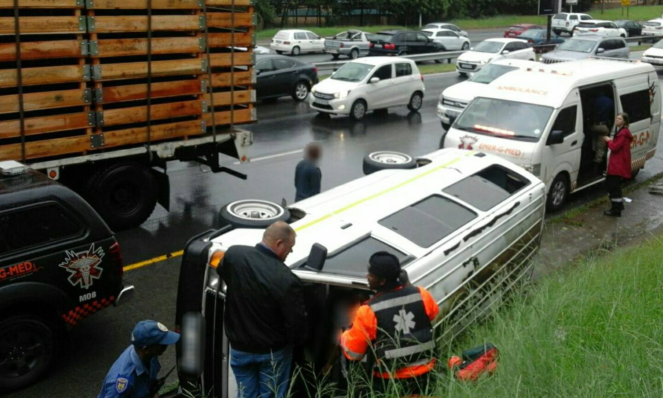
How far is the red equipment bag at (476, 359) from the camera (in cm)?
480.5
